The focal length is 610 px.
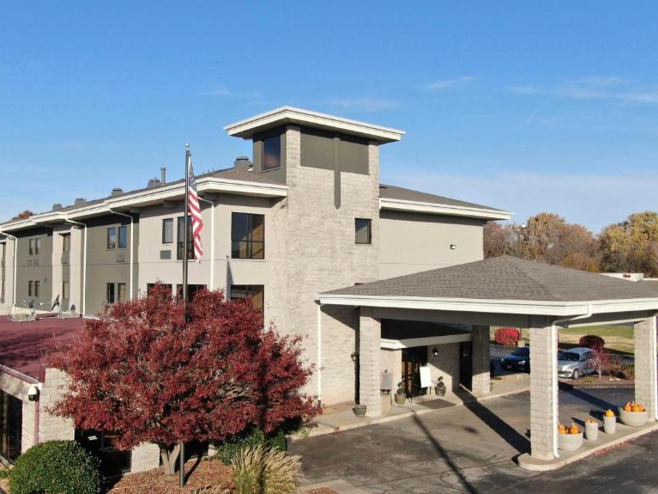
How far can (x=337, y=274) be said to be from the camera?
26.8 meters

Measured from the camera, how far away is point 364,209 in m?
28.0

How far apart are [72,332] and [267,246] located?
953 cm

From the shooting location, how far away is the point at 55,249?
38.0m

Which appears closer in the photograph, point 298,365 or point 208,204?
point 298,365

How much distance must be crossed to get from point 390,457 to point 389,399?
6081mm

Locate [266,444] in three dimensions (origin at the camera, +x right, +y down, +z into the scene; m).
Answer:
(-1.84, 5.79, 17.71)

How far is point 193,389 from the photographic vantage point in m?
14.8

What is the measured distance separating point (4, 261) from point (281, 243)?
1238 inches

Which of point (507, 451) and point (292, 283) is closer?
point (507, 451)

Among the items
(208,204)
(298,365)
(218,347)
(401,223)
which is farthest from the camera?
(401,223)

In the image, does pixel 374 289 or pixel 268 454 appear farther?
pixel 374 289

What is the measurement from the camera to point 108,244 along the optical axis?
3254 centimetres

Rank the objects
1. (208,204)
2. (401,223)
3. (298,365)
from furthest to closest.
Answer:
(401,223)
(208,204)
(298,365)

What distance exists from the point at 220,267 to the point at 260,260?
1845mm

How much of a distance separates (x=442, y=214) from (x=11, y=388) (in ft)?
72.4

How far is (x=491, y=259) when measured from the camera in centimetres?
2602

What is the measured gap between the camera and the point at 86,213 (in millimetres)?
33064

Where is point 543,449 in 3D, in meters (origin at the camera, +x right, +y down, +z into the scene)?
(6.48, 6.13, 18.70)

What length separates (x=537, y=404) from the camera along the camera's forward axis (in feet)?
61.6

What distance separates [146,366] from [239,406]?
2.67 meters

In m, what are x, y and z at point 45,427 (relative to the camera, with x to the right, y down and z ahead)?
(-7.34, 4.66, 15.34)

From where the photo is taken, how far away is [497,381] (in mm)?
32855
